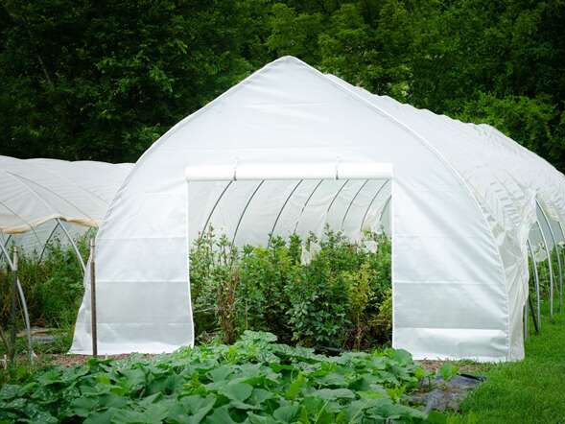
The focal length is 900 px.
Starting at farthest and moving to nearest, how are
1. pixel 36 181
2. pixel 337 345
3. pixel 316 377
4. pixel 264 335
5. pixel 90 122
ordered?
pixel 90 122, pixel 36 181, pixel 337 345, pixel 264 335, pixel 316 377

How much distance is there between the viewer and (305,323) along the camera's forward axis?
934 centimetres

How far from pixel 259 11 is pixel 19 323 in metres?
19.6

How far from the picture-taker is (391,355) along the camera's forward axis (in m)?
7.48

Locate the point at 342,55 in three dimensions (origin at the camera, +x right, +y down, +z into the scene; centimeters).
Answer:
(175, -455, 2604)

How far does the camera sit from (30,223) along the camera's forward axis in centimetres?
1170

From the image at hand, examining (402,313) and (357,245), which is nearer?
(402,313)

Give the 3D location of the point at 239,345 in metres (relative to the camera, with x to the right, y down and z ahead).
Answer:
(-0.37, 1.16, 7.79)

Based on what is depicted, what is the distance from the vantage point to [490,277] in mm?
8976

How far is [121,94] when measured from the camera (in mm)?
24003

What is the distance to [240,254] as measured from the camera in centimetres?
1350

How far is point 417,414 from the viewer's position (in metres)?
5.39

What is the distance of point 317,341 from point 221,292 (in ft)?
3.89

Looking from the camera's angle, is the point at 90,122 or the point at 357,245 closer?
the point at 357,245

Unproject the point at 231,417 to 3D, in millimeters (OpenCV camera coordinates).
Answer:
(-309, 1249, 5447)

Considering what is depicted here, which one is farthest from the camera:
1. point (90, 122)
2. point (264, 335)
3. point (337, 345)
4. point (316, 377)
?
point (90, 122)

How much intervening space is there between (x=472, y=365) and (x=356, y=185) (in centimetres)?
733

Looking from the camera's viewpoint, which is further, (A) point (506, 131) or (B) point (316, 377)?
(A) point (506, 131)

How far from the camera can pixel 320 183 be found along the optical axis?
1489 cm

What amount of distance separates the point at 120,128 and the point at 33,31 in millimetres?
3415

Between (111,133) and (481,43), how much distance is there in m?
11.8

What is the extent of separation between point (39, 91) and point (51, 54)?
1093mm

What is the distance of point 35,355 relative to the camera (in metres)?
8.82
